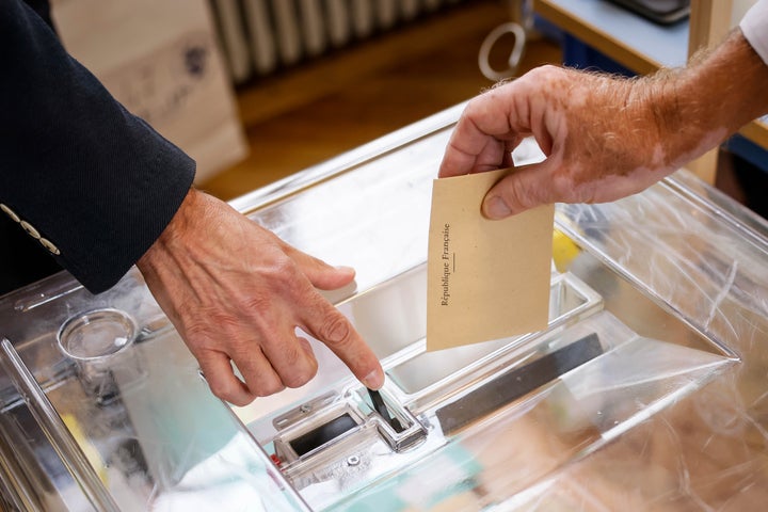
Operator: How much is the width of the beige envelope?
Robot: 0.096m
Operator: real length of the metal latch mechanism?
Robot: 0.110m
